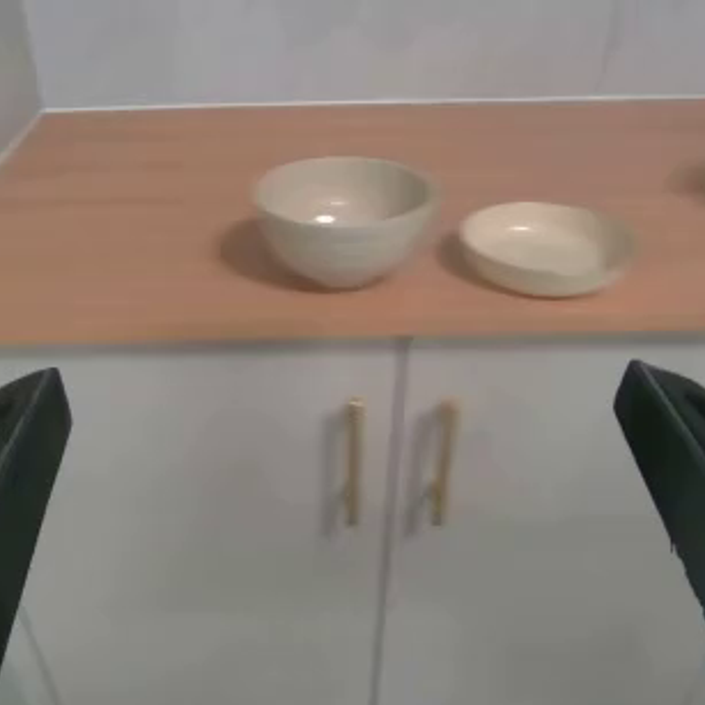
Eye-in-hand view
| the bowl at <347, 207> real width (m) | 0.119 |
| camera-to-bowl at <347, 207> distance (m) | 0.626 |
| direct distance the handle at <448, 416>–the bowl at <347, 207> (m) | 0.193 |
